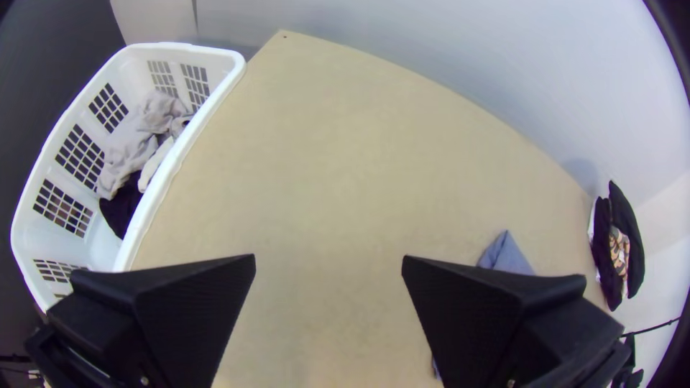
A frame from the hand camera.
**Question:** Now find how far the surface at column 425, row 378 is from the t-shirt located at column 504, row 256. [mm] Just the number.
**Answer:** 217

**Question:** Which of the surface at column 241, row 148 and the surface at column 237, row 57 is at the front, depth-wise?
**Answer:** surface at column 241, row 148

**Question:** Is it more than 100 millimetres from the camera to the t-shirt located at column 504, row 256? (Y/N)
**Answer:** Y.

**Question:** Between the surface at column 425, row 378 and the surface at column 475, row 215, what's closest to the camera?
**Answer:** surface at column 425, row 378

**Question:** distance camera the surface at column 202, row 111
[mm] Just the number.
**Answer:** 309

